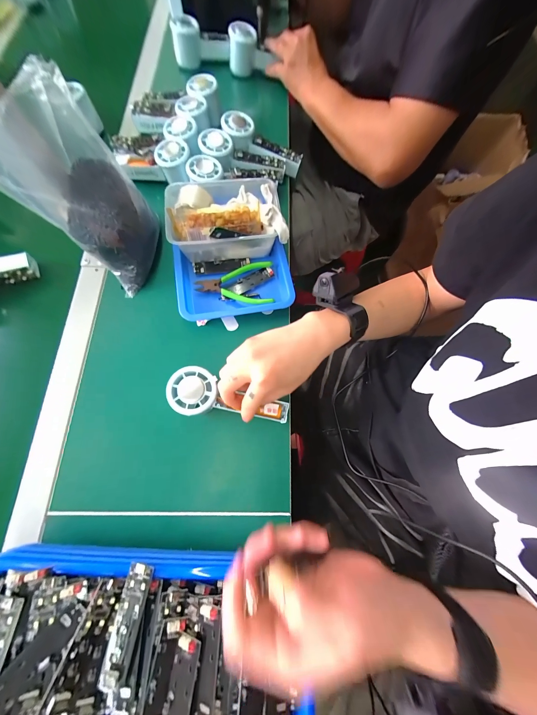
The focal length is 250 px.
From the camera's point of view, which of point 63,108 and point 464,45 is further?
point 464,45

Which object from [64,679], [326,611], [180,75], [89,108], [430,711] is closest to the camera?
[326,611]

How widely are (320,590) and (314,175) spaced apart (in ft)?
2.640

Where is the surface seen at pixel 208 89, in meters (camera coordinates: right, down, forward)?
(-0.112, -0.499, 0.456)

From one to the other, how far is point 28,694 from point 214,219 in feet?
1.656

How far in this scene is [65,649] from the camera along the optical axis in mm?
208

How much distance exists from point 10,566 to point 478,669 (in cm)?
39.6

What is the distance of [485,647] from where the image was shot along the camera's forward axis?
0.577 feet

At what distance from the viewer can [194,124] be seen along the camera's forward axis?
16.64 inches

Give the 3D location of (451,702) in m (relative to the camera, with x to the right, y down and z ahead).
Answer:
(0.127, 0.240, 0.170)

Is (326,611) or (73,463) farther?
(73,463)

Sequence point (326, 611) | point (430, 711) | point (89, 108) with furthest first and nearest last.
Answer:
point (89, 108) → point (430, 711) → point (326, 611)

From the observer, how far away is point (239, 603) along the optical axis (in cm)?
15.9

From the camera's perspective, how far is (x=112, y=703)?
0.210 meters

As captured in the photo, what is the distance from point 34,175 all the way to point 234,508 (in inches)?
17.61

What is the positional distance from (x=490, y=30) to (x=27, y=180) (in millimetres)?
600

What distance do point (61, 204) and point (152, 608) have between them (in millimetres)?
467

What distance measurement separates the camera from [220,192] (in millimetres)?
389

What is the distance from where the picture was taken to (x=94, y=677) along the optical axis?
0.213m

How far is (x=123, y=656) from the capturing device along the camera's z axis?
21.6cm

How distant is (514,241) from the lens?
21.1 cm

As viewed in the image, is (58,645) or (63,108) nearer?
(58,645)

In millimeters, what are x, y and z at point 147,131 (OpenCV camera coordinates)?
(-236, -440, 477)
